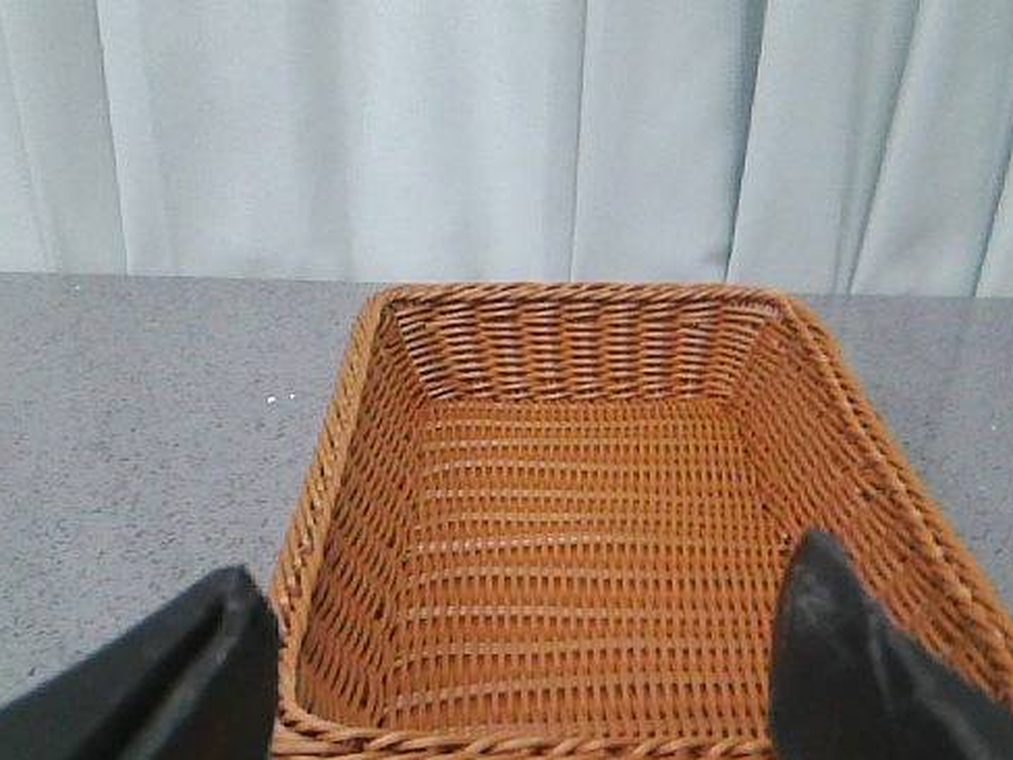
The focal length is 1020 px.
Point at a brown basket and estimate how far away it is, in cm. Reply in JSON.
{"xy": [607, 530], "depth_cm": 46.7}
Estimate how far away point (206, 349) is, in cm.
63.4
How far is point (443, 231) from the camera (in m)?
0.72
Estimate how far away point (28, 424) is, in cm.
54.7
